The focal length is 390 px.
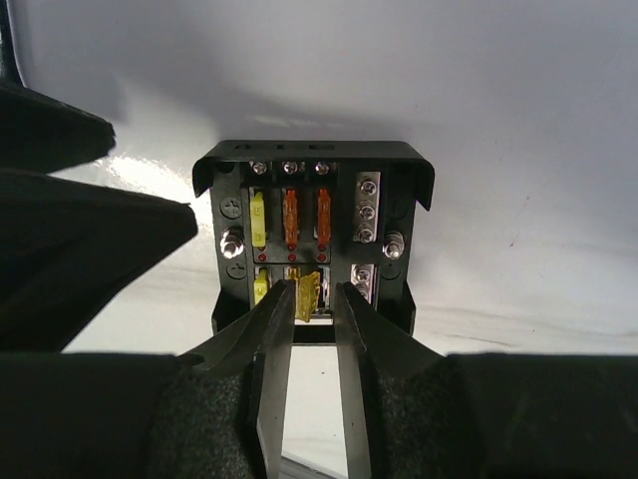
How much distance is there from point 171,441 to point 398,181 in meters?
0.13

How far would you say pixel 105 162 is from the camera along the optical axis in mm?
167

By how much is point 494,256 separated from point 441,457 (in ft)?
0.56

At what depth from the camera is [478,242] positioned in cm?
18.9

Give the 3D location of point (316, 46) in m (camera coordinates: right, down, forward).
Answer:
(-0.002, -0.075, 0.150)

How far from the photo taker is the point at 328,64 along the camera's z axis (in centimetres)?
15.3

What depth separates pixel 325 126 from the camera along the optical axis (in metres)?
0.16

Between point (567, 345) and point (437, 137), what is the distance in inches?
5.75

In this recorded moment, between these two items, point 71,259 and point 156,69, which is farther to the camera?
point 156,69

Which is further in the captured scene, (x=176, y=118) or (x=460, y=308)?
(x=460, y=308)

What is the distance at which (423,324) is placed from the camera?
21.0 centimetres

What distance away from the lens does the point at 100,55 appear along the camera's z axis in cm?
14.9

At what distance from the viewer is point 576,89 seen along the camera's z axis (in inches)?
6.25

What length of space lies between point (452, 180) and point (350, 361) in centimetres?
11.2

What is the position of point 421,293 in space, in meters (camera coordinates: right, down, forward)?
(0.051, 0.026, 0.201)

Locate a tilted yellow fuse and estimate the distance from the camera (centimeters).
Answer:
[308, 295], 16.3 centimeters

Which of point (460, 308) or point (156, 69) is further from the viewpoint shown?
point (460, 308)

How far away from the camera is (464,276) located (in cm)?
19.7
